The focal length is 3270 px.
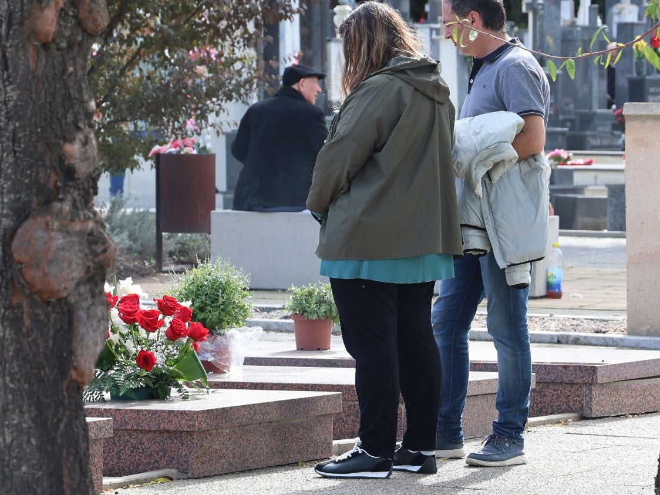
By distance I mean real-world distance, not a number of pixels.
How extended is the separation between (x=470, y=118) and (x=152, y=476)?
6.00 feet

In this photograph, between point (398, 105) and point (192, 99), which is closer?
point (398, 105)

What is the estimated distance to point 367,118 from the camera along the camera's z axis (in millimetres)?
11473

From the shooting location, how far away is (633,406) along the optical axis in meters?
15.5

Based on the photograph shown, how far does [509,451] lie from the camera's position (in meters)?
12.4

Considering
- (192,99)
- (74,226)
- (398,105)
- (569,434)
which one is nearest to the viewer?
(74,226)

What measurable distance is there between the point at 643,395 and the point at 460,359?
3.05 m

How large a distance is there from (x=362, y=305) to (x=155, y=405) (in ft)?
3.20

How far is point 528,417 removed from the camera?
14.5m

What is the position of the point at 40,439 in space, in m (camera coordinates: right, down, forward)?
(-0.55, 0.37, 6.23)

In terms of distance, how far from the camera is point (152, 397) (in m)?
12.6

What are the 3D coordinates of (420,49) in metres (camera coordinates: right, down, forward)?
(0.34, -0.74, 12.17)

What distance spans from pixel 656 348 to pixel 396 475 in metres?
8.58

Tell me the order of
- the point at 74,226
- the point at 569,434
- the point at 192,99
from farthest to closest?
the point at 192,99
the point at 569,434
the point at 74,226

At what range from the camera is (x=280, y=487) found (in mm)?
11517

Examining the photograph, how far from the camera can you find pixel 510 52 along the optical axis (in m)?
12.4

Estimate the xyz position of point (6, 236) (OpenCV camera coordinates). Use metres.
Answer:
(-0.61, -0.02, 6.16)

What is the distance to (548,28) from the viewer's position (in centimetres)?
5705

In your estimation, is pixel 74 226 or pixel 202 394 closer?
pixel 74 226

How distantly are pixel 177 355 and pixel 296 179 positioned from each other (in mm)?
14847

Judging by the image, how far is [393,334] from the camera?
460 inches

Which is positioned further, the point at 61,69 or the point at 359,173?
the point at 359,173

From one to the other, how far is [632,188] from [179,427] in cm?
967
